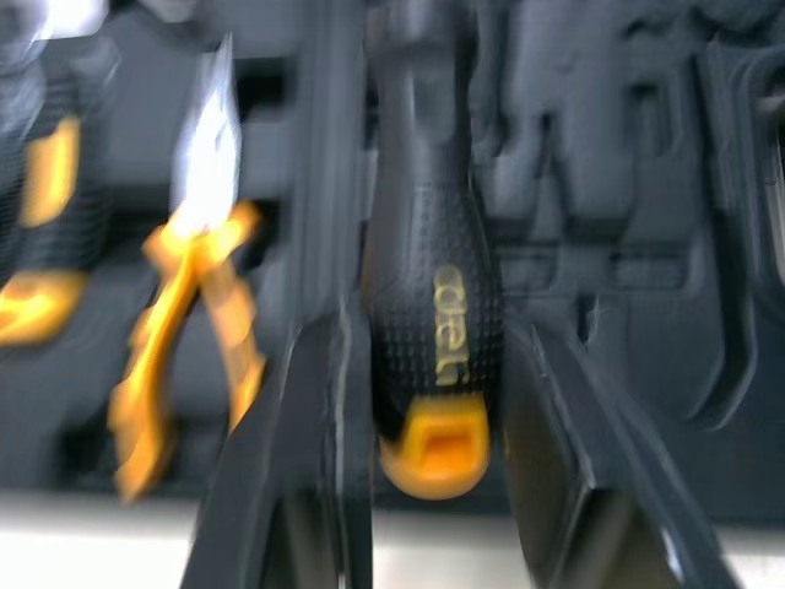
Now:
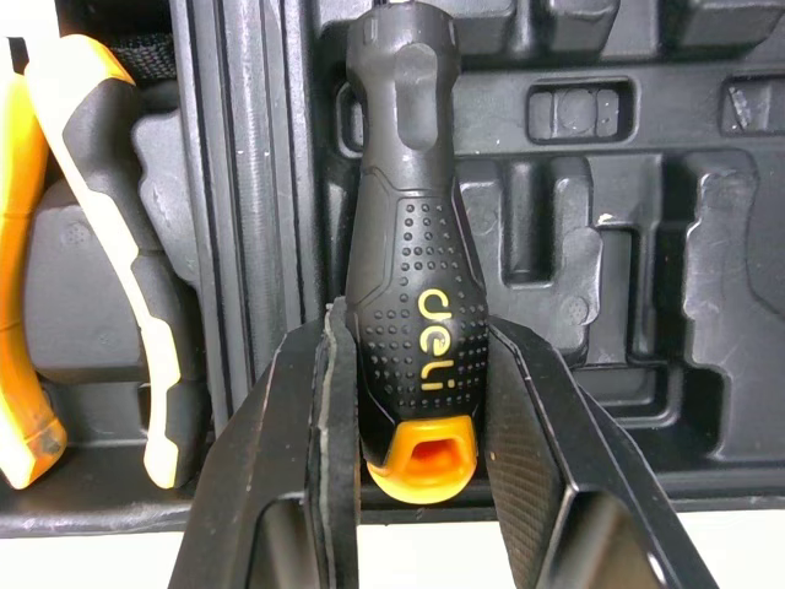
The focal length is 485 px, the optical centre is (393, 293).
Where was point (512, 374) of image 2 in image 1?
on the gripper
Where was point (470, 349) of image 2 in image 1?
moved
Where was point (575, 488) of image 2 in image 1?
on the gripper
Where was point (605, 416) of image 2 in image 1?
on the gripper
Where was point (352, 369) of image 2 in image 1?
on the gripper
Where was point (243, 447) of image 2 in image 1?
on the gripper
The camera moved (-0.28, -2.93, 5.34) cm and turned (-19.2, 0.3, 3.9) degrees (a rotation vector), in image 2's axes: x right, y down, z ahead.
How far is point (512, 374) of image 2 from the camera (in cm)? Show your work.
Same point in image 1: it moves with the camera, so can't triangulate
Depth by eye ≈ 7.3 cm
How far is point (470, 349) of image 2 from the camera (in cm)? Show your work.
Same point in image 1: it moved, so can't triangulate
Depth by eye ≈ 8.1 cm
